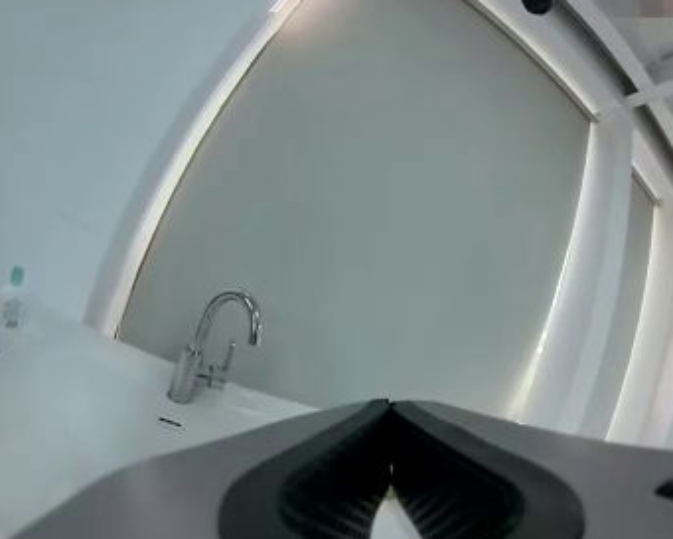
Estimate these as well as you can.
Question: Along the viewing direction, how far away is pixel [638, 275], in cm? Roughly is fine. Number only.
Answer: 142

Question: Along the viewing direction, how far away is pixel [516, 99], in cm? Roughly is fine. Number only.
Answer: 110

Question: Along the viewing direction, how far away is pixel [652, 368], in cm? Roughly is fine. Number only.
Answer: 127

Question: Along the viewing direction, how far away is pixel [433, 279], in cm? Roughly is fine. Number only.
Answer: 99

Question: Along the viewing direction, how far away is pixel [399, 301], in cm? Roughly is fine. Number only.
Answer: 96

